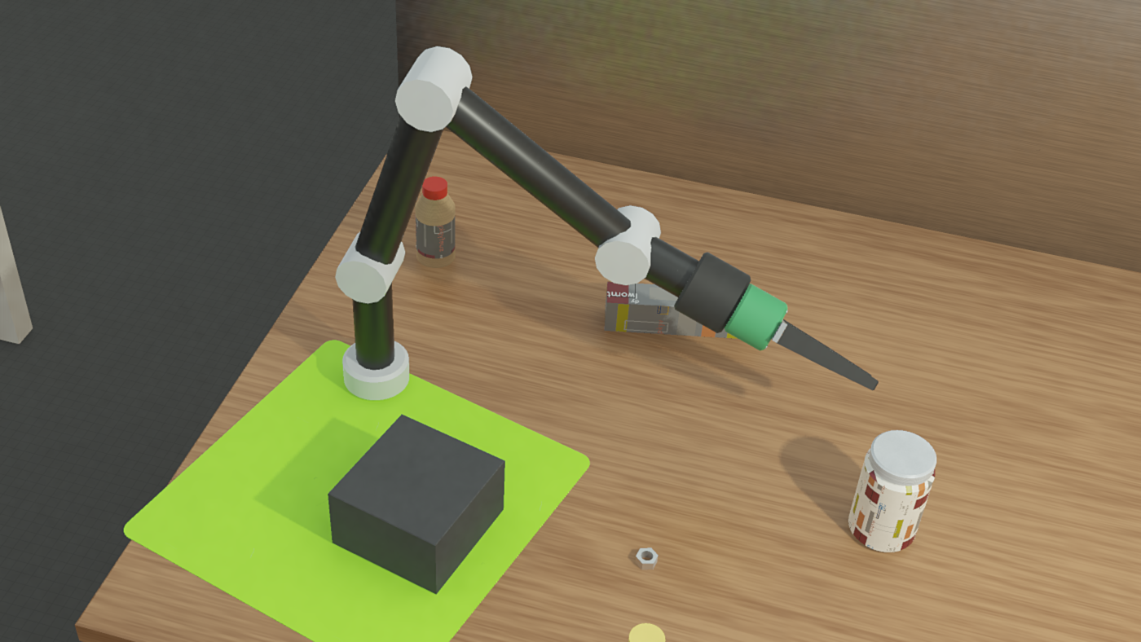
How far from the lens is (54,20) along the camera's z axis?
3.55m

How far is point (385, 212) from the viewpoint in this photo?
4.651 ft

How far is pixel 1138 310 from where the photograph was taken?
5.800 ft

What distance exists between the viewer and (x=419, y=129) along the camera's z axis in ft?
4.37

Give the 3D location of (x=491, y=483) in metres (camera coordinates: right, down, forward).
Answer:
(-0.078, 0.160, 1.414)

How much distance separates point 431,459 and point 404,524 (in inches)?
3.37

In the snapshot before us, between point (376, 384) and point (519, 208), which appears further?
point (519, 208)

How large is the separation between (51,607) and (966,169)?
1.52m

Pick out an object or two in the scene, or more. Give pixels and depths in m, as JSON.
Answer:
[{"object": "nut", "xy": [646, 554], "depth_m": 1.437}, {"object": "jar", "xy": [892, 490], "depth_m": 1.395}]

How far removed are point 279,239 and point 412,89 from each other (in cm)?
171.7

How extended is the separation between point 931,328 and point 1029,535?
0.32m

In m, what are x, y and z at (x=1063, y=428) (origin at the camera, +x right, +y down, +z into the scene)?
(0.552, 0.120, 1.608)

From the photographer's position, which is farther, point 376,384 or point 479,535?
point 376,384

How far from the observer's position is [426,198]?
5.592 ft

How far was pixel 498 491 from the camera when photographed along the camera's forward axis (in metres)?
1.44

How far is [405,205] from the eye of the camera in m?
1.41

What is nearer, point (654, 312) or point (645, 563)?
point (645, 563)

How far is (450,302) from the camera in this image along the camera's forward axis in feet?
5.62
